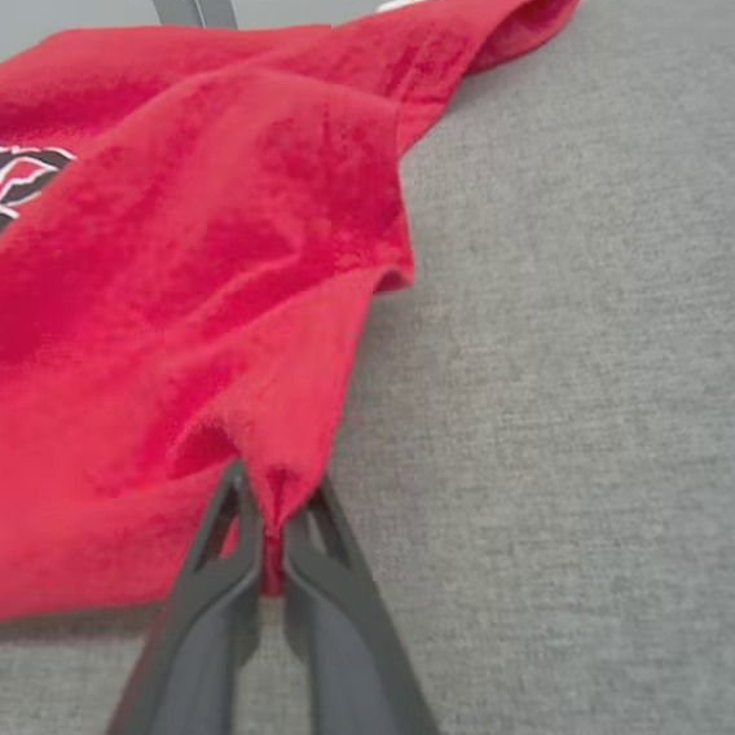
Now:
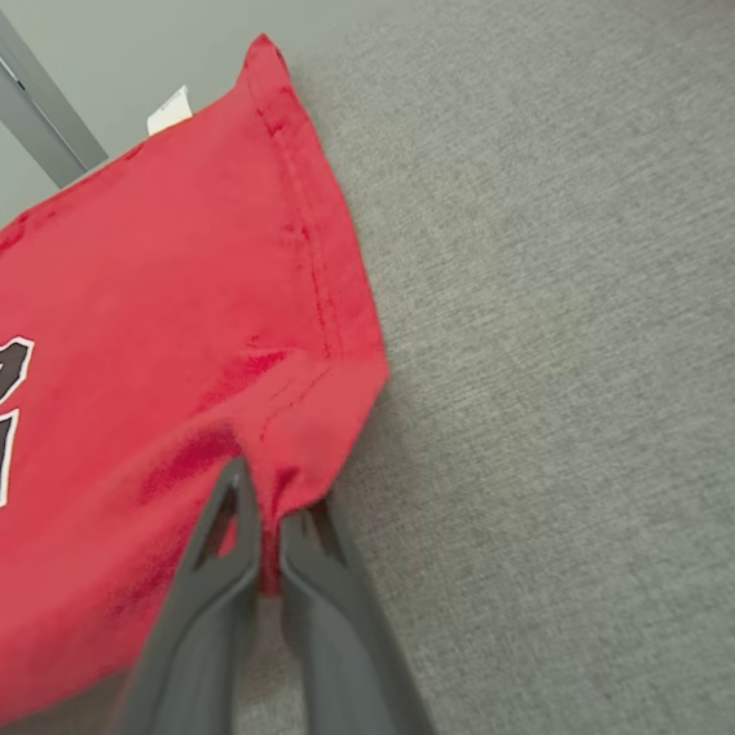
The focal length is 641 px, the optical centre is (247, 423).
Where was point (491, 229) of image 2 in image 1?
out of view
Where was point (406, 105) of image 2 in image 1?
out of view
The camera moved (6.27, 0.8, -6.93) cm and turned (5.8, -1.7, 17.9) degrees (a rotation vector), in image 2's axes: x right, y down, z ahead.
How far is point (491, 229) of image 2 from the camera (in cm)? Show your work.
Same point in image 1: out of view, so can't triangulate
Estimated depth ≈ 18.7 cm
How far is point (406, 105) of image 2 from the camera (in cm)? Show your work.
Same point in image 1: out of view, so can't triangulate
Estimated depth ≈ 24.8 cm
